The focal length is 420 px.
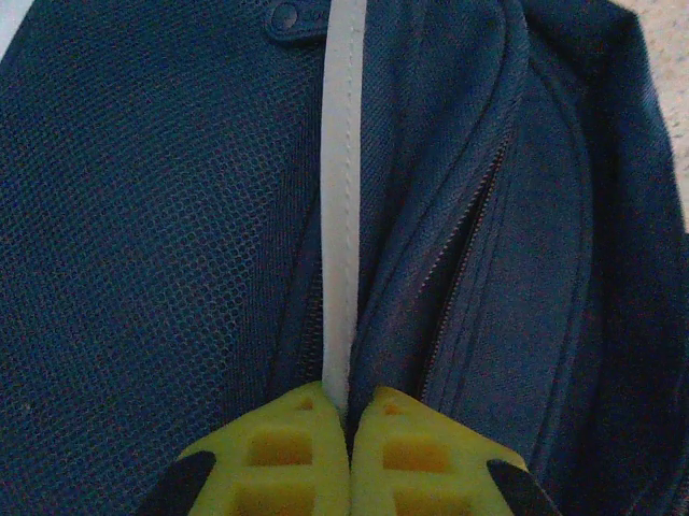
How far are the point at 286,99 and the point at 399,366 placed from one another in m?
0.073

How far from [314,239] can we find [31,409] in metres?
0.076

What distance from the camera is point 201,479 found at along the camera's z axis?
0.187 feet

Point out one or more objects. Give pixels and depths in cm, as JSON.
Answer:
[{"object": "dark zip", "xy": [469, 238], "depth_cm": 10.6}, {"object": "small dark snap button", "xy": [284, 17], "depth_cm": 11.1}]

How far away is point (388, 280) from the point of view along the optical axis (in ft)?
0.283

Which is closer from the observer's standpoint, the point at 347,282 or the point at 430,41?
the point at 347,282

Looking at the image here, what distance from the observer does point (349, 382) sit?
3.30 inches

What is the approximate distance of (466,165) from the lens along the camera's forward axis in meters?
0.092

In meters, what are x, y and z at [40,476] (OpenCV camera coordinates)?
(-0.068, 0.049, 0.092)

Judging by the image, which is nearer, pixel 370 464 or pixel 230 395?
pixel 370 464

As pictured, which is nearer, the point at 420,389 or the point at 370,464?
the point at 370,464

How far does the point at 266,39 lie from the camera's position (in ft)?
0.374

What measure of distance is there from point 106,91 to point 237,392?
0.284ft

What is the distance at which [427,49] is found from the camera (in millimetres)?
107

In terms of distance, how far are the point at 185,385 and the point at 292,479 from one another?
4.8cm

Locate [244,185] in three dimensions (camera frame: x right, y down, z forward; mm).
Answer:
(-25, -18, 105)

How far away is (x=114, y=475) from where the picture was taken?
93mm

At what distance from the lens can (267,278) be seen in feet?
0.324
